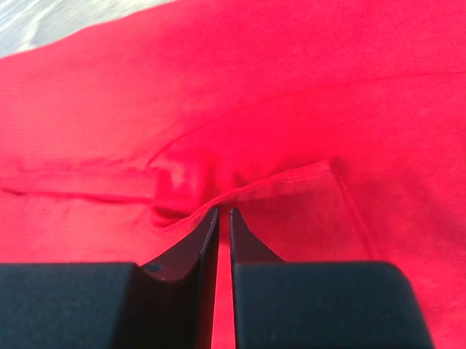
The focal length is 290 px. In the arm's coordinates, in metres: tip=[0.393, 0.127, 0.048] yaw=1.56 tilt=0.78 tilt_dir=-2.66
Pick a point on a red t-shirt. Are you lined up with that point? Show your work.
Red t-shirt: at (290, 87)
Going straight down, the gripper lands at: (237, 204)
Error right in the image ≈ 0.028 m
Error up in the image ≈ 0.063 m
Image right, in the arm's axes = (cos(yaw), sin(yaw)) = (cos(1.56), sin(1.56)) = (0.011, 1.000)
Image up, in the arm's axes = (-sin(yaw), cos(yaw)) = (-1.000, 0.011)
Move = error right × image right + error up × image up = 0.028 × (0.011, 1.000) + 0.063 × (-1.000, 0.011) = (-0.063, 0.029) m
Target = tip + move = (0.393, 0.127) + (-0.063, 0.029) = (0.330, 0.156) m
Length of the move = √((-0.063)² + 0.029²) = 0.069 m
Lined up (within 0.02 m)? 0.069 ≥ 0.02, so no
